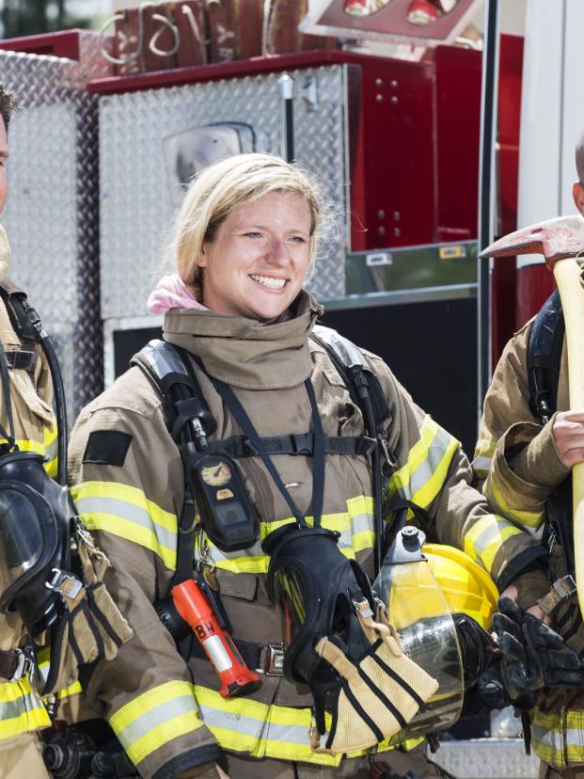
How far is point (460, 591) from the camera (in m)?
6.62
